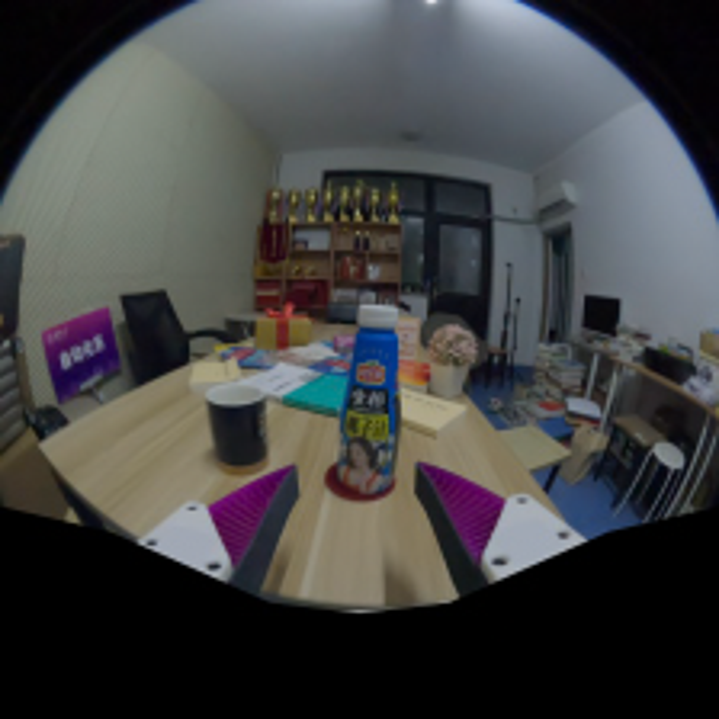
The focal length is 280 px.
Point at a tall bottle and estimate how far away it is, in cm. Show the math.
Pixel: (373, 409)
Endpoints: (345, 397), (400, 401)
Size in pixels = √((400 − 345)² + (401 − 397)²) = 55 px
True size ≈ 5.8 cm
Depth = focal length × true size / size in pixels = 280 × 5.8 / 55 = 29.5 cm
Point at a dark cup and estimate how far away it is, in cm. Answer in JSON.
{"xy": [235, 425], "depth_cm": 30.6}
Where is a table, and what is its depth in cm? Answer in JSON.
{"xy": [146, 450], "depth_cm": 31.5}
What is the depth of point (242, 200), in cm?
261.7
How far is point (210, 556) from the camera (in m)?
0.058
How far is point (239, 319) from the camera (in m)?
2.792
